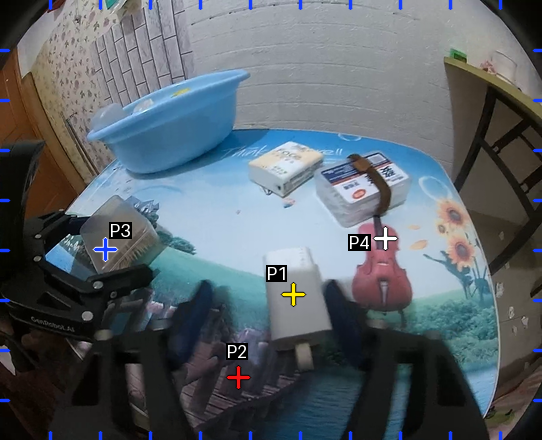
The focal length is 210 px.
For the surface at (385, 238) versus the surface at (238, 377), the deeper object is the surface at (385, 238).
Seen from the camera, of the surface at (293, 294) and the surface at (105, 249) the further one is the surface at (105, 249).
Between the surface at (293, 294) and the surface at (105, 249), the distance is 147 millimeters.
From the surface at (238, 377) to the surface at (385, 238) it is 138 millimeters.
